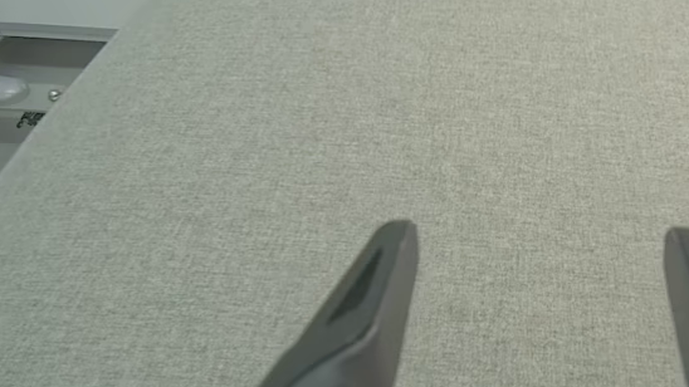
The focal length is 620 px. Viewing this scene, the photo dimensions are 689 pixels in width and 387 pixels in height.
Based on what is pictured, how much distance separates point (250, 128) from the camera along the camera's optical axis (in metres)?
0.304

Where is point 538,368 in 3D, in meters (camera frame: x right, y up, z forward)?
(0.066, -0.062, 0.203)

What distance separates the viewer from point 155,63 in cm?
35.8

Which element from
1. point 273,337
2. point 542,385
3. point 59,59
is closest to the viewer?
point 542,385

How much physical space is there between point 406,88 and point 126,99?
0.139 m

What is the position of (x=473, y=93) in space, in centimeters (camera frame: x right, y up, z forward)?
(6.3, 5.0, 30.0)

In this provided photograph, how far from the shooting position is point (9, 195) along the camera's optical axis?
12.17 inches

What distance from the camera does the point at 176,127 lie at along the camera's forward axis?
0.314 meters

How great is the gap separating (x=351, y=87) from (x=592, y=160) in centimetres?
12.5

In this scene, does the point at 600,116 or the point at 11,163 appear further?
the point at 11,163

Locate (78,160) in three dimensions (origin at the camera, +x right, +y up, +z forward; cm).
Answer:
(-11.6, 1.5, 31.3)

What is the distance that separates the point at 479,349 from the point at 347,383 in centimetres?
14.4

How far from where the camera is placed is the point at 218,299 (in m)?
0.242

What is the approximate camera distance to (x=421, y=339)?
21.7cm

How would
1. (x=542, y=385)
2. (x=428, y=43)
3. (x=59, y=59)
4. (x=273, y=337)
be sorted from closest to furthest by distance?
(x=542, y=385) < (x=273, y=337) < (x=428, y=43) < (x=59, y=59)

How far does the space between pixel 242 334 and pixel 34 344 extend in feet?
0.239

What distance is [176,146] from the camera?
0.995 ft

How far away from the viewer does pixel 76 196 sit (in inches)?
11.63

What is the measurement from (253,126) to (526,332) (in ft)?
0.530

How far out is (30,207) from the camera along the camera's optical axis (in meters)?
0.298

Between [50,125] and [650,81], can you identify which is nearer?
[650,81]

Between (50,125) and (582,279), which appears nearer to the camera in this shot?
(582,279)

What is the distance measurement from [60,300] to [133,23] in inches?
8.04
